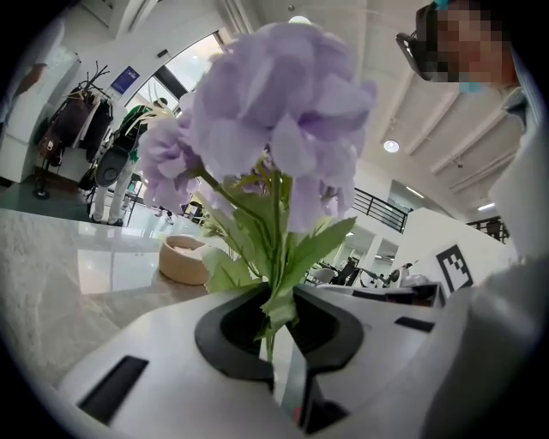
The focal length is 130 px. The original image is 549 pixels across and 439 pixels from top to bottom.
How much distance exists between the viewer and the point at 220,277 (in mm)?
104

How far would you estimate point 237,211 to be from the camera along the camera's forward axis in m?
0.098

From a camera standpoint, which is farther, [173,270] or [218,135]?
[173,270]

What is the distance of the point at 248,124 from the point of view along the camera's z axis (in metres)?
0.055

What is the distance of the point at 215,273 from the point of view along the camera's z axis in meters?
0.104

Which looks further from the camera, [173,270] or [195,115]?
[173,270]

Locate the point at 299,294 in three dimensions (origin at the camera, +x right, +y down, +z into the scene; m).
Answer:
(0.018, 0.053, 0.083)

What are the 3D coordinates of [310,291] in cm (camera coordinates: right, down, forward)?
(2.6, 5.2, 8.6)

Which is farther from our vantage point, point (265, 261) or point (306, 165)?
point (265, 261)

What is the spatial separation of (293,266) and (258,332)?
0.064 meters

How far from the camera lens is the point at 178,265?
1.150 feet

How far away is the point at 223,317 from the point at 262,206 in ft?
0.248

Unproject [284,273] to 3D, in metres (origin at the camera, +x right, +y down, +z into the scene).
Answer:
(0.008, 0.042, 0.096)

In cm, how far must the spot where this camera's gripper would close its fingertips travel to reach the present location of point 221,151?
10.8

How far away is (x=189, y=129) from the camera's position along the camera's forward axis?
6.3cm

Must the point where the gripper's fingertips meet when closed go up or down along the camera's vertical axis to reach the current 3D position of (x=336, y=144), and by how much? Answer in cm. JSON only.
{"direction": "up", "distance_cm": 9.4}

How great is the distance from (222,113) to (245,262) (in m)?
0.106

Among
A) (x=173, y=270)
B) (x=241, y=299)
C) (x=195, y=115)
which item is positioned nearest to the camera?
(x=195, y=115)

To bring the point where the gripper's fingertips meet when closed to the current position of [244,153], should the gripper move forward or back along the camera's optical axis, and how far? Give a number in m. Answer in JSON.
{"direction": "back", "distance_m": 0.051}

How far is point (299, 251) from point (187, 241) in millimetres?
551

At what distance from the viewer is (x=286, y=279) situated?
0.095 m

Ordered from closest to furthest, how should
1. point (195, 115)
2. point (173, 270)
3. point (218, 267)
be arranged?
point (195, 115)
point (218, 267)
point (173, 270)

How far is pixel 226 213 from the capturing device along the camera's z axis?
0.102 metres

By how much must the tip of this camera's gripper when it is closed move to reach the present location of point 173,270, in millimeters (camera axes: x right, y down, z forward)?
(-335, 111, 234)

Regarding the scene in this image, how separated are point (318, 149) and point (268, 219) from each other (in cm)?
5.7

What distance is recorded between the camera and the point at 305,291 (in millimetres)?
86
